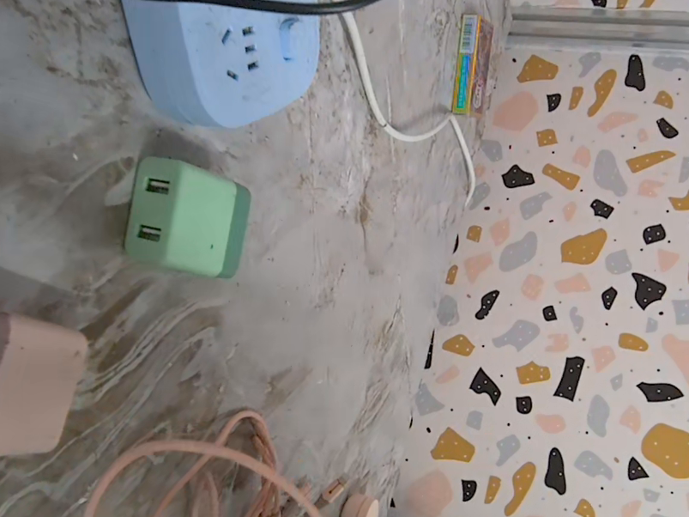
### If this photo were rotated 360 degrees, which side would the green charger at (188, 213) be on, right or left?
left

### After a pan to centre the green charger that stops halfway, on which side of centre does the green charger remain, left or right?
left

